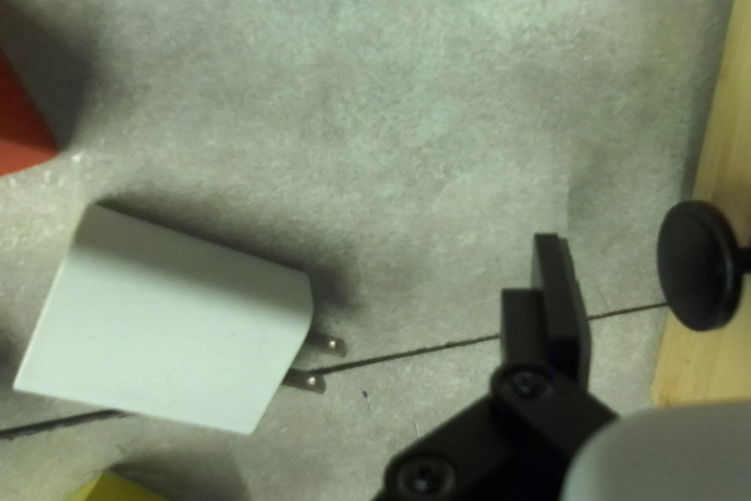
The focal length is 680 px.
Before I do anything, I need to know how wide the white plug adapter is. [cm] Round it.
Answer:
5cm.
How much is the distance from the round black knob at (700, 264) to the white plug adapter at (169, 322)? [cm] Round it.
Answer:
12cm.
